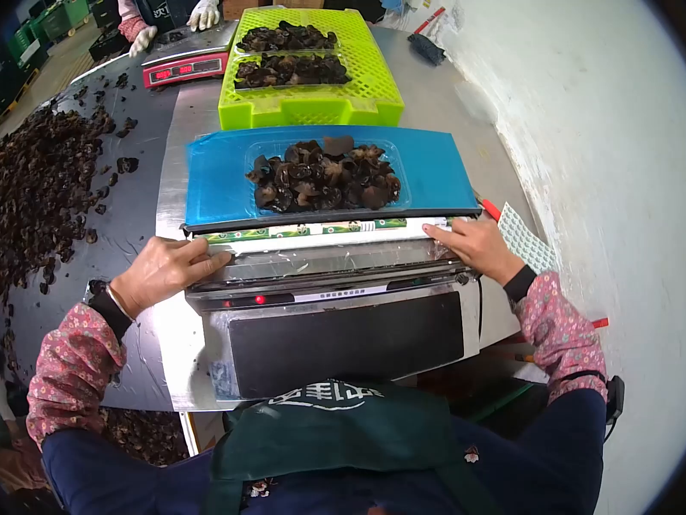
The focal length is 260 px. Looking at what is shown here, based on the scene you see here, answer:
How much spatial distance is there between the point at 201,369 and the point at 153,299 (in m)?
0.249

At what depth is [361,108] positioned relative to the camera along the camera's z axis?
43.6 cm

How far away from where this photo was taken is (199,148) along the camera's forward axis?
365mm

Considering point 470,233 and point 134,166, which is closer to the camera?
point 470,233

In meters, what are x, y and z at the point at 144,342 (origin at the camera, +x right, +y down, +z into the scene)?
(-0.406, 0.176, 0.408)

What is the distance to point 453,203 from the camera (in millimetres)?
411

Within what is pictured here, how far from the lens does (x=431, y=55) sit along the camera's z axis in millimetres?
769

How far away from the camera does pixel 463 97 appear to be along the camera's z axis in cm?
74.6

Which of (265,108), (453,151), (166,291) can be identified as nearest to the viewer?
(166,291)

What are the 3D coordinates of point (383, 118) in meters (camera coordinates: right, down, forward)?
(0.082, -0.278, 0.472)

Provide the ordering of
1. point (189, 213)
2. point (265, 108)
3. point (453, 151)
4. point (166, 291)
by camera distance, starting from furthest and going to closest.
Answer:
point (453, 151)
point (265, 108)
point (189, 213)
point (166, 291)

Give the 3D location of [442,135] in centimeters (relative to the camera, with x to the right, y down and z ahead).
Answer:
(20.0, -24.1, 45.7)

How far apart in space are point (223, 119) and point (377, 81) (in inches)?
12.87

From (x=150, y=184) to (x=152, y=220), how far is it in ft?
0.328

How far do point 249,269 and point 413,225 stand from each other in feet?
0.819

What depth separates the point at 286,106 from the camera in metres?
0.422

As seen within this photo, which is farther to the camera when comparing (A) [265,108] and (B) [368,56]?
(B) [368,56]

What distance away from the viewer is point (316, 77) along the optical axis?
0.410m

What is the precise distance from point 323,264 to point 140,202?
493mm

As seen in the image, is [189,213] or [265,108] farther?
[265,108]

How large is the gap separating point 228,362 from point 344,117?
486 mm

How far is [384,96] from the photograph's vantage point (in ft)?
1.501

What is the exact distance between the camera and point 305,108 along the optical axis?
1.461ft
